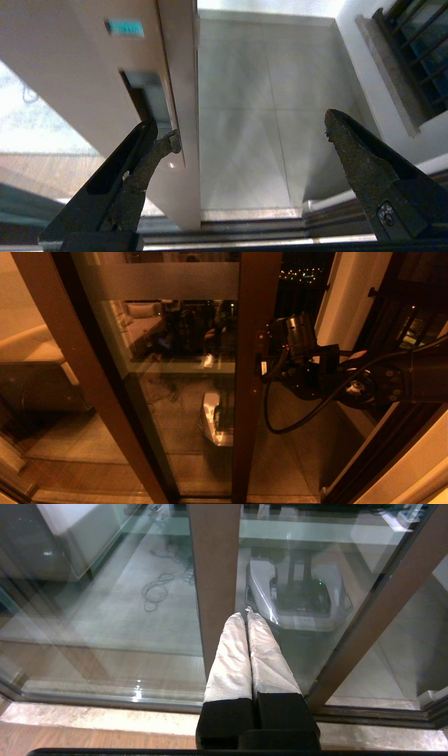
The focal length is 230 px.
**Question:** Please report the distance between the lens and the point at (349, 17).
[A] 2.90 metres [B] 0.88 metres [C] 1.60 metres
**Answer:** C

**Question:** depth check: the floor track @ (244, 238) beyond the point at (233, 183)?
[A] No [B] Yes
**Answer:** A

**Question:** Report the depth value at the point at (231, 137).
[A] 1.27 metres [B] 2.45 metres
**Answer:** A

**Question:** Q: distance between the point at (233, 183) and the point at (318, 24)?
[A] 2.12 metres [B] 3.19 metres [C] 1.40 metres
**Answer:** C

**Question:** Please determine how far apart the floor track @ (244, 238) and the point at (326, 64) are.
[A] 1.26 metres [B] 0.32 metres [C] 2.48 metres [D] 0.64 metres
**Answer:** A

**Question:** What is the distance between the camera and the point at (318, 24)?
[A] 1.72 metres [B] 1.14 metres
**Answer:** A

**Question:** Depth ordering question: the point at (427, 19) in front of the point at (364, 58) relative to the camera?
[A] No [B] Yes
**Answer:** B

